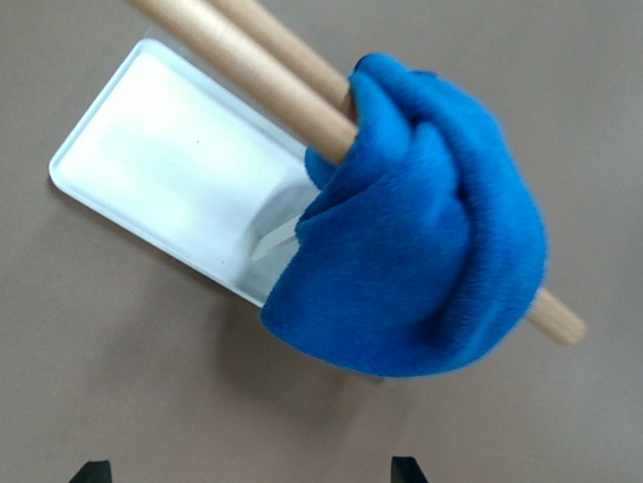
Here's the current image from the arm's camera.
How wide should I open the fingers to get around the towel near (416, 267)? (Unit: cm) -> About 9.6 cm
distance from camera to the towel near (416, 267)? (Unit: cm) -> About 17.6 cm
